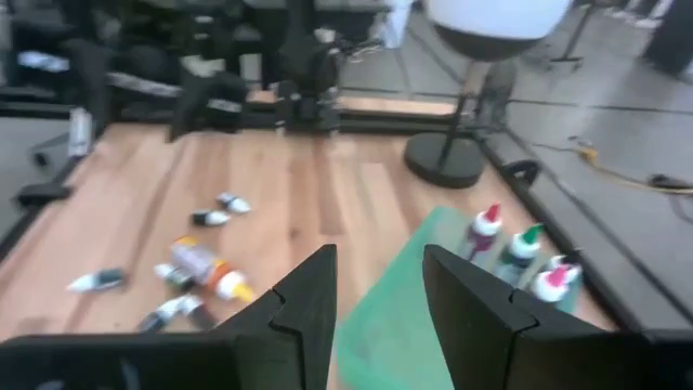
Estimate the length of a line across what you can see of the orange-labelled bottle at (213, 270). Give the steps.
Real size: about 3.3 cm
Opposite edges: (202, 285), (221, 260)
Size in pixels = sqrt((221 - 202)^2 + (285 - 260)^2) = 31 px
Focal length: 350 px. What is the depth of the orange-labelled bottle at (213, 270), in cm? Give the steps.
Depth = focal length * real size / size in pixels = 350 * 3.3 / 31 = 37.3 cm
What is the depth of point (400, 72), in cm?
349.1
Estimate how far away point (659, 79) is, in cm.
426.0
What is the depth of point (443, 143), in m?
0.694
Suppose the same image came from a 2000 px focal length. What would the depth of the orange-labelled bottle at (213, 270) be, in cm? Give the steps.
Depth = focal length * real size / size in pixels = 2000 * 3.3 / 31 = 212.9 cm
